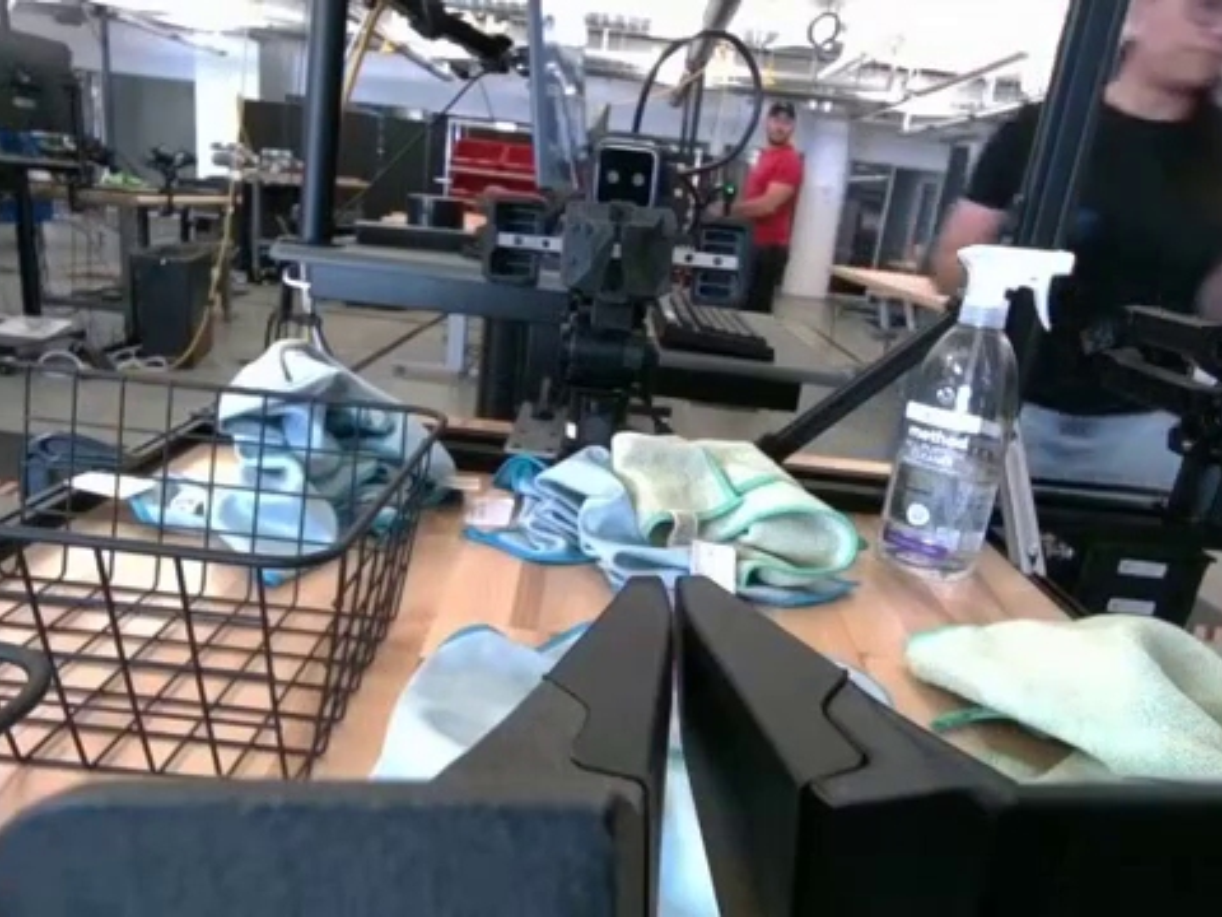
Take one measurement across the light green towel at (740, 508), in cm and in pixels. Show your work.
Actual size ≈ 19.2 cm
Edge pixels: (611, 459), (856, 553)
Apparent size = sqrt((856 - 611)^2 + (553 - 459)^2) = 262 px
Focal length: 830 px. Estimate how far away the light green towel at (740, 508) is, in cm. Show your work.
Depth = focal length * actual size / apparent size = 830 * 19.2 / 262 = 60.8 cm
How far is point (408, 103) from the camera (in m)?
4.700
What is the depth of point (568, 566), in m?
0.599
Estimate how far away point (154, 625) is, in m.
0.459
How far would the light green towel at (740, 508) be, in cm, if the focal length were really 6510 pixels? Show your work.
Depth = focal length * actual size / apparent size = 6510 * 19.2 / 262 = 477.1 cm
